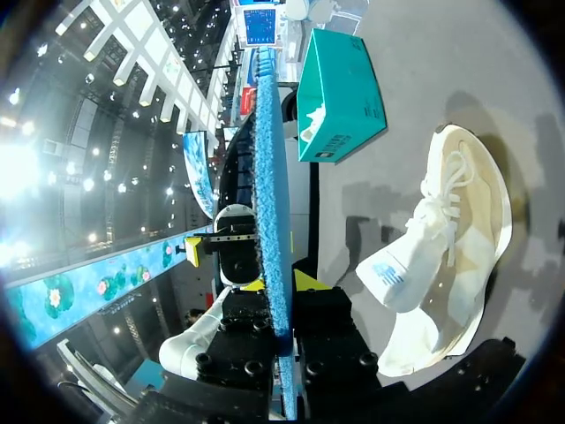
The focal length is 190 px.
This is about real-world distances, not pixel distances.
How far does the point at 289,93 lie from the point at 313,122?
267.2 centimetres

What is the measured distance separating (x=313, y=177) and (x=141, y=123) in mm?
5707

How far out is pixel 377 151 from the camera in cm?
38.0

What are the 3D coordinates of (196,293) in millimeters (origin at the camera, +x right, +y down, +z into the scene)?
(-3489, 3498, 6047)

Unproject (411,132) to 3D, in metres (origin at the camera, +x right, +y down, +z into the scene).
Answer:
(0.217, -0.124, 0.254)

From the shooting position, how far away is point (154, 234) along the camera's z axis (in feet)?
17.171

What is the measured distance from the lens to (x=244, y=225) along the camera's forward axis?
29.4 cm

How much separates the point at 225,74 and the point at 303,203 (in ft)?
24.999

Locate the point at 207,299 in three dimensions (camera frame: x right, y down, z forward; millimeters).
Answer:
(-3067, 3689, 6087)

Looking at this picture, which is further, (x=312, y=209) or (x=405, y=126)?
(x=312, y=209)

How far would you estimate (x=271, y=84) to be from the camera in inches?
2.37

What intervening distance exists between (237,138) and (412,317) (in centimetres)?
283.9

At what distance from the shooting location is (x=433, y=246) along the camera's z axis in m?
0.115

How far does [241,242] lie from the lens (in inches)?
10.72

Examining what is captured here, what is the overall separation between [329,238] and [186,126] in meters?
7.720

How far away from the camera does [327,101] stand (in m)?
0.317

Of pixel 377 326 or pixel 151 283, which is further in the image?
pixel 151 283

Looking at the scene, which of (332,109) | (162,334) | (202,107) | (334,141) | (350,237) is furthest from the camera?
(202,107)

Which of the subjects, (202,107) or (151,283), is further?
(202,107)

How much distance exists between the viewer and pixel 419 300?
10.6cm

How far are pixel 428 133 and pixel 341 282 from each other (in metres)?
0.545

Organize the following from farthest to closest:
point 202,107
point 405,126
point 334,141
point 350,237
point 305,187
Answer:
point 202,107
point 305,187
point 350,237
point 334,141
point 405,126

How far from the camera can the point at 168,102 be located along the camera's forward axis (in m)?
5.164
